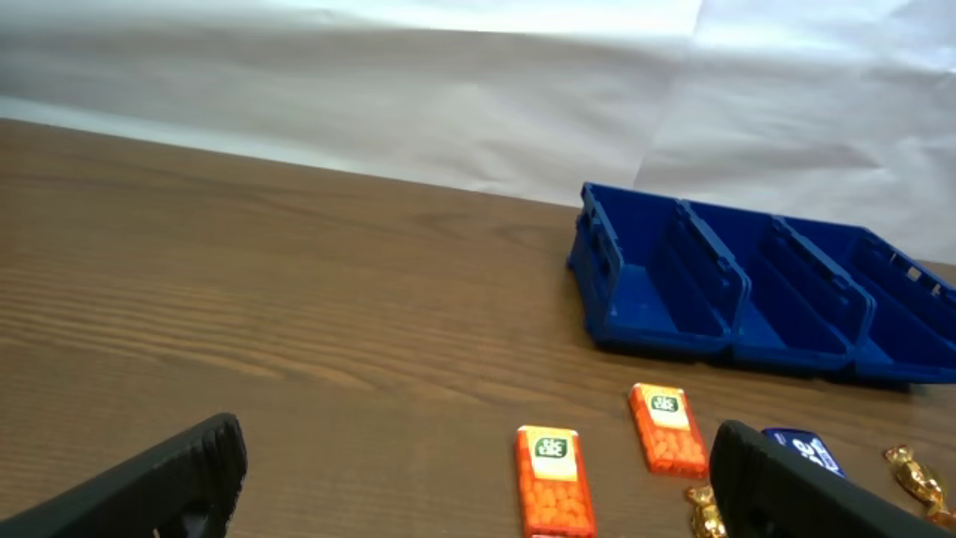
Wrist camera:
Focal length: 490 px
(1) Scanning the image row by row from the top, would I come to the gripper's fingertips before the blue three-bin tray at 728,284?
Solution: no
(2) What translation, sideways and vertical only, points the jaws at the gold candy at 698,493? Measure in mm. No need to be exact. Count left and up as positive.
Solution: [-129, -172]
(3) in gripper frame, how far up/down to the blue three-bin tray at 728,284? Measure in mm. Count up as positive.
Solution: -101
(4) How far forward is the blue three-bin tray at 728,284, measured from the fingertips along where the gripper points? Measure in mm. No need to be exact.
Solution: 268
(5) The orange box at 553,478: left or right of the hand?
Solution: right
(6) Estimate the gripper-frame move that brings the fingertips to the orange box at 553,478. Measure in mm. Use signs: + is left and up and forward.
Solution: [-40, -149, 120]
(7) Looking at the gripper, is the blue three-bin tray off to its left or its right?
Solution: right
